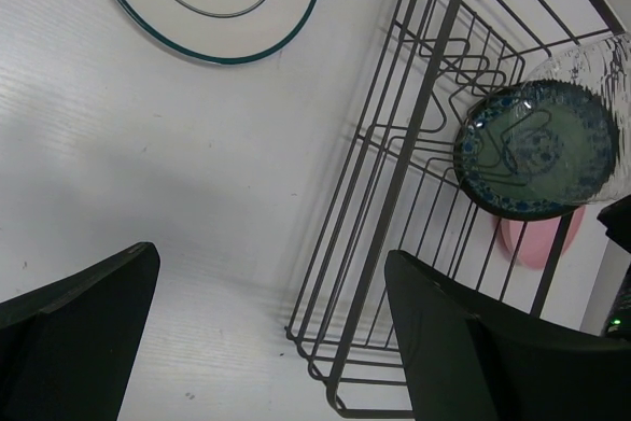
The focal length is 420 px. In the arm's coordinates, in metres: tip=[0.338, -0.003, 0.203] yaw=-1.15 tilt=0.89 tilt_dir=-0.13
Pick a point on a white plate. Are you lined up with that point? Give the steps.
White plate: pixel (220, 3)
Spot straight below the gripper: (140, 195)
Error right in the picture ≈ 0.062 m
Error up in the picture ≈ 0.140 m
Picture right, in the arm's axes = (cos(yaw), sin(yaw)) = (cos(-1.15), sin(-1.15)) = (0.408, -0.913)
Picture up, in the arm's axes = (-sin(yaw), cos(yaw)) = (0.913, 0.408)
Move = error right × picture right + error up × picture up = 0.062 × (0.408, -0.913) + 0.140 × (0.913, 0.408) = (0.153, 0.001) m
Target = tip + move = (0.338, -0.003) + (0.153, 0.001) = (0.491, -0.002) m
Length of the move = √(0.153² + 0.001²) = 0.153 m
Lined up (within 0.02 m)? 0.153 ≥ 0.02, so no
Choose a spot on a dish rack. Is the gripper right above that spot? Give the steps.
Dish rack: pixel (464, 39)
Spot straight below the gripper: (140, 195)
Error right in the picture ≈ 0.346 m
Error up in the picture ≈ 0.150 m
Picture right, in the arm's axes = (cos(yaw), sin(yaw)) = (cos(-1.15), sin(-1.15)) = (0.408, -0.913)
Picture up, in the arm's axes = (-sin(yaw), cos(yaw)) = (0.913, 0.408)
Move = error right × picture right + error up × picture up = 0.346 × (0.408, -0.913) + 0.150 × (0.913, 0.408) = (0.278, -0.255) m
Target = tip + move = (0.338, -0.003) + (0.278, -0.255) = (0.616, -0.258) m
Length of the move = √(0.278² + (-0.255)²) = 0.377 m
Lined up (within 0.02 m)? 0.377 ≥ 0.02, so no
